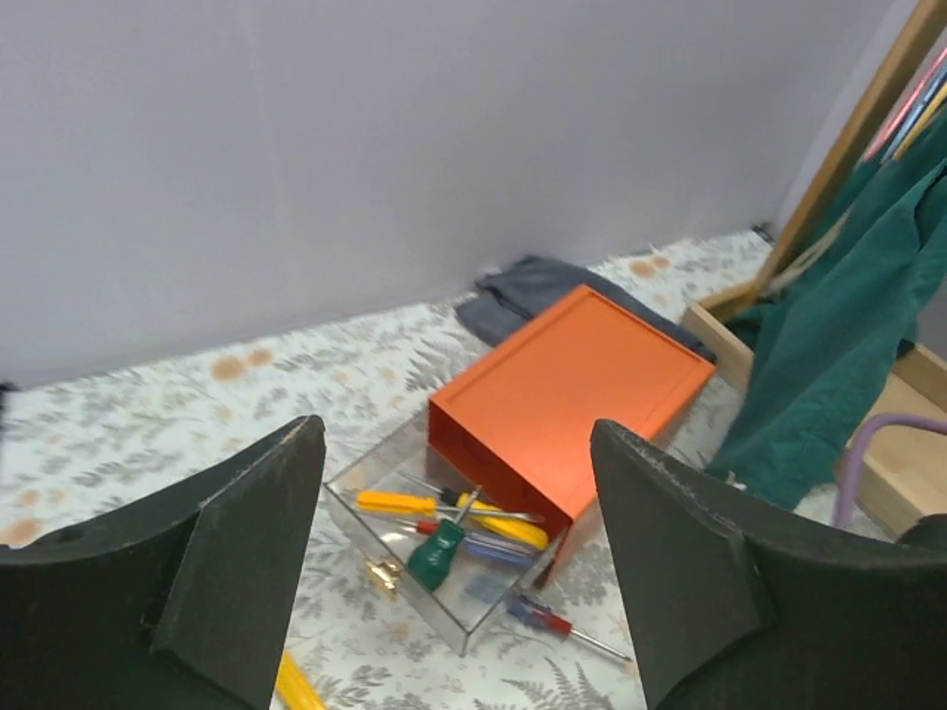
Laterally, the orange box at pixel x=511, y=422 lies away from the gripper tips by 1.7 in to the right.
Laterally, the green handle lies away from the gripper tips by 0.9 in to the left.
The green handle lies ahead of the gripper tips, along the gripper axis, by 3.3 in.
Ignoring sideways offset, the orange box is ahead of the fingertips along the approach axis by 7.7 in.
